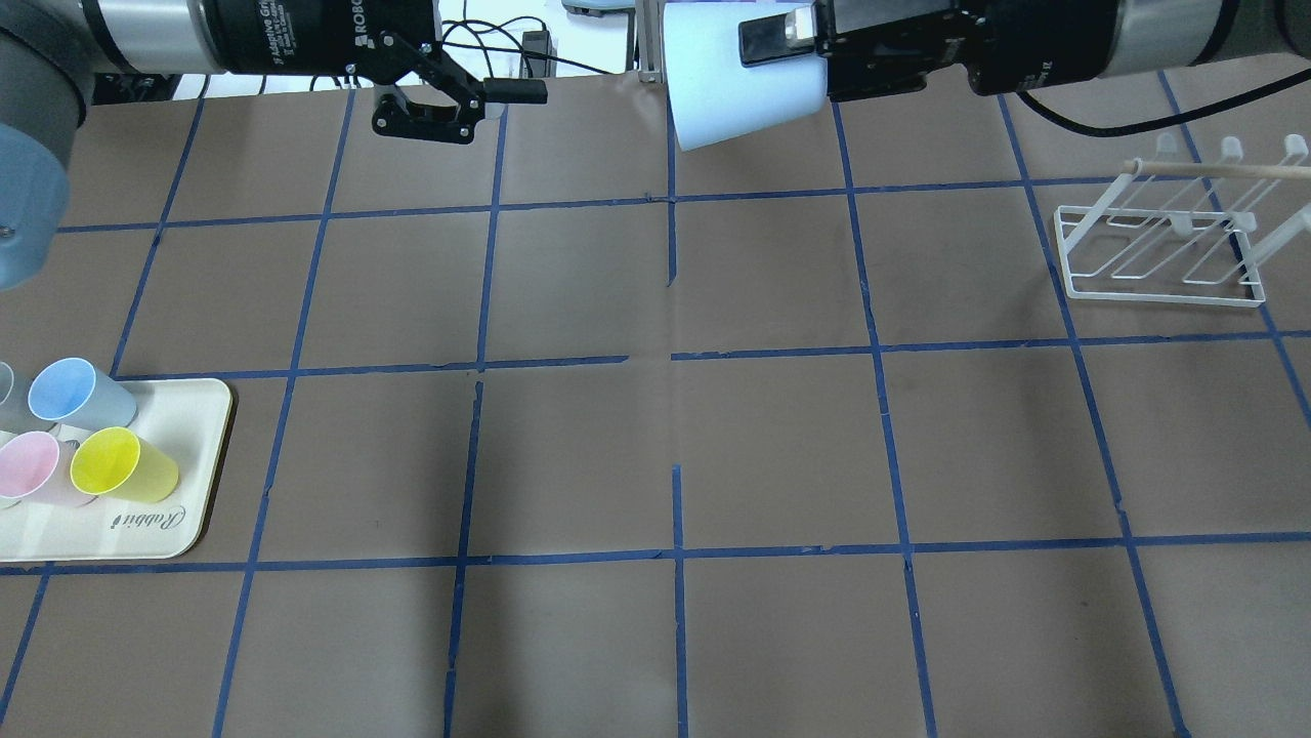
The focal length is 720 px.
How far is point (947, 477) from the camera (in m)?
0.803
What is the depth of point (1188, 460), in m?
0.799
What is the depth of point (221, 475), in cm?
85.4
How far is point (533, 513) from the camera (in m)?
0.812
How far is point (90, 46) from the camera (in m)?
0.347
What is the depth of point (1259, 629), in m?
0.723
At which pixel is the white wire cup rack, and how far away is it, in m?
(1203, 212), 0.912 m
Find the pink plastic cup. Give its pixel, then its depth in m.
(36, 468), 0.821 m
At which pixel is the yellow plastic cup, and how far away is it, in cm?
(109, 461), 82.5 cm
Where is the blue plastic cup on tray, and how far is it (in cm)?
(72, 391), 86.4 cm
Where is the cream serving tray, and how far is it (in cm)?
(183, 418), 88.0 cm
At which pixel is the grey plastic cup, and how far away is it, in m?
(17, 415), 0.837 m
